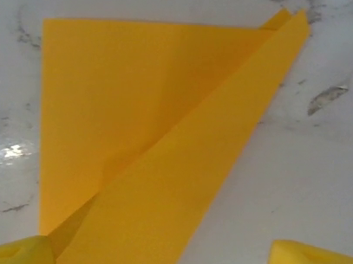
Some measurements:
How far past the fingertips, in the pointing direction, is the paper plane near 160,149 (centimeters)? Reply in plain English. To be level with the paper plane near 160,149, the gripper must still advance 2.9 centimeters.
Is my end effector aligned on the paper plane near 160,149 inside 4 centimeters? yes
